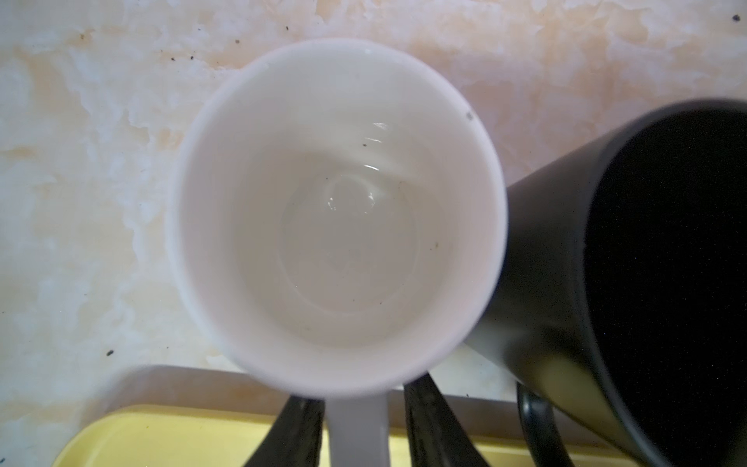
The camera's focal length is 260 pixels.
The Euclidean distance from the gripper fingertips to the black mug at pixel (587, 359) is 2.7 in.
